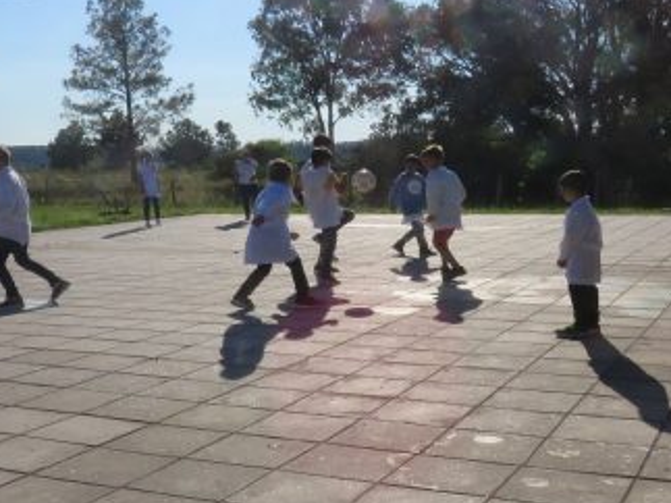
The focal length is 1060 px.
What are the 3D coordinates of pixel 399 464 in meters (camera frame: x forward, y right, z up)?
(4.75, 0.28, -0.94)

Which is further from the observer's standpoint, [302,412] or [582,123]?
[582,123]

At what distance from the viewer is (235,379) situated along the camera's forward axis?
657cm

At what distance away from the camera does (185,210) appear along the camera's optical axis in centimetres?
2674

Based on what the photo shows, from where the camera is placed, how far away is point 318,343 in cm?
771

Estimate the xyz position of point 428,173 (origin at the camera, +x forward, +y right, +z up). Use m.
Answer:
(11.73, 1.03, 0.86)

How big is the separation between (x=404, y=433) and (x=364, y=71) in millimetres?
38707

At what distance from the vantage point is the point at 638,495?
429cm

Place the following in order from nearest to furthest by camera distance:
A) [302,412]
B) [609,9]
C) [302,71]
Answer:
[302,412] < [609,9] < [302,71]

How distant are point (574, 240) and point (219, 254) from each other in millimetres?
7852

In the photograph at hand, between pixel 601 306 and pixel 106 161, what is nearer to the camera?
pixel 601 306

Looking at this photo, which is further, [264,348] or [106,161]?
[106,161]

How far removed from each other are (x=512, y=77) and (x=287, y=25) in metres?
14.8

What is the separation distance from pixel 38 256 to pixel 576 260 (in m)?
9.68

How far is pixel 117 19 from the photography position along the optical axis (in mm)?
48865

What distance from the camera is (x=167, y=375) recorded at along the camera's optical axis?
6749 mm

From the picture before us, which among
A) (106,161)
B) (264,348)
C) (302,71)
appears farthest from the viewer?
(106,161)

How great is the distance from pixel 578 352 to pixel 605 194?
27.7m

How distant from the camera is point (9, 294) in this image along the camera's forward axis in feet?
32.7

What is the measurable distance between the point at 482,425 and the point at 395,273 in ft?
21.9

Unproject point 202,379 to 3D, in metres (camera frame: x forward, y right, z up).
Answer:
(6.60, -0.83, -0.80)

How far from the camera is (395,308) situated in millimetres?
9361

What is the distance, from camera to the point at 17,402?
6.08 meters
